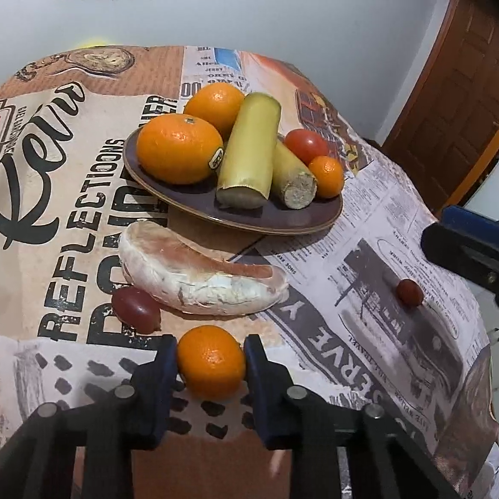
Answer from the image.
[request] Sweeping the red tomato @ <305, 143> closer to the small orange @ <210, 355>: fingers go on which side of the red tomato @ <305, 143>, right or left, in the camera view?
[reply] right
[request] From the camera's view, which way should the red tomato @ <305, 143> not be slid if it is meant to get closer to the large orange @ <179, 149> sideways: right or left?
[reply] right
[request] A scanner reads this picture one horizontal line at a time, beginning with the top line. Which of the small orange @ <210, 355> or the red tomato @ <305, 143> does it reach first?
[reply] the red tomato
